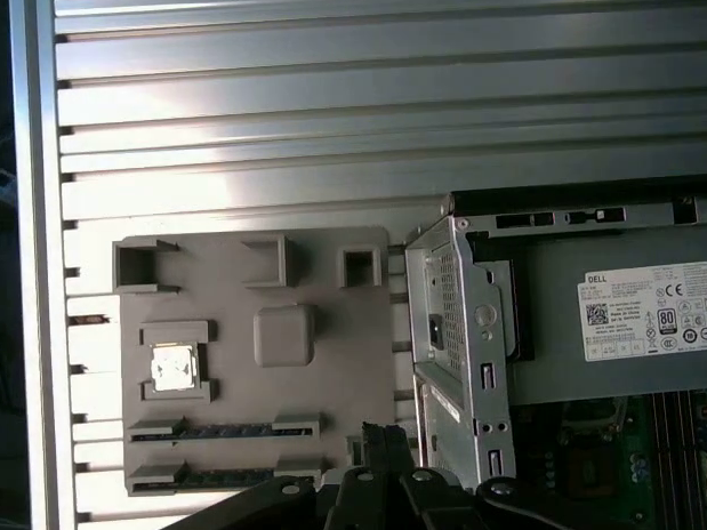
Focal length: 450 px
Q: I want to know how far pixel (390,336) is from pixel (239,487).
Options: 3.4 inches | 6.5 inches
A: 6.5 inches
Q: Next, the distance between pixel (639,267) and pixel (400,278).
Options: 5.1 inches | 7.4 inches | 10.7 inches
A: 7.4 inches
Q: depth of pixel (390,336)
Options: 14.4 inches | 24.9 inches
A: 14.4 inches
Q: Depth to pixel (512,499), please.
Options: 5.6 inches | 3.9 inches
A: 3.9 inches
Q: Which one is farther, camera-wise: pixel (400,278) or pixel (639,267)?
Options: pixel (639,267) | pixel (400,278)
A: pixel (400,278)
